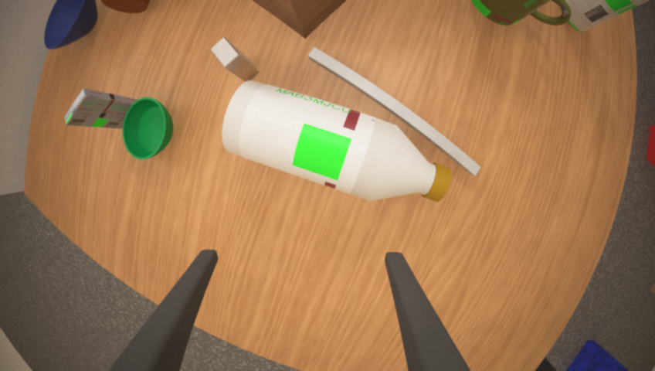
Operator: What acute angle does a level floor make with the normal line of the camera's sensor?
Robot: 82°
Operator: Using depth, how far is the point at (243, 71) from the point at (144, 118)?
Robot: 14 cm
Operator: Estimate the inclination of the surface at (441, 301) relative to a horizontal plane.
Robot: 0°
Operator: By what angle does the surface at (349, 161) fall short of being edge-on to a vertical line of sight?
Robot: 77°
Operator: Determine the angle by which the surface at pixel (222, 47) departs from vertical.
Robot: 90°
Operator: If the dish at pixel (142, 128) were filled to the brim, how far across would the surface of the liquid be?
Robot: 6 cm
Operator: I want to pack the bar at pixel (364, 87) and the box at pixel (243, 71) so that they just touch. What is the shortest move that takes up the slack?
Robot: 5 cm
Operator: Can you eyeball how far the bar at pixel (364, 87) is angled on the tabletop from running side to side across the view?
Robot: 35°
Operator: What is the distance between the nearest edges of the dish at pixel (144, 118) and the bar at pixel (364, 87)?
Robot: 15 cm
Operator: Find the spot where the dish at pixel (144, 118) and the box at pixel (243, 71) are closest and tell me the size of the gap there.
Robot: 8 cm
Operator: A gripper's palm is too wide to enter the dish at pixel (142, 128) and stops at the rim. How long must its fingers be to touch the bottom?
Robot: 2 cm
